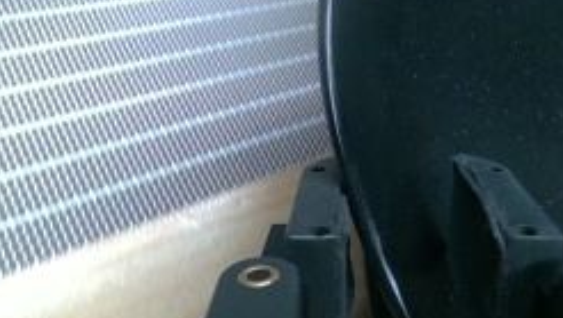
Quick one: depth of the spot at (362, 282)? Reply in plain English. From where the picture was taken, the spot at (362, 282) is about 5.6 inches away.
How much distance lies between the spot at (149, 44) and the spot at (362, 282), point to point? Reply in plain English. Going straight from the spot at (149, 44) to the spot at (362, 282) covers 4.0 inches.
how far apart the spot at (349, 129) and the spot at (138, 213)
Reply in plain English. The straight-line distance between the spot at (349, 129) and the spot at (138, 213) is 2.8 inches.
Where along the depth axis is the spot at (149, 44), counting from the camera? Reply in plain English. In this image, the depth of the spot at (149, 44) is roughly 6.7 inches.
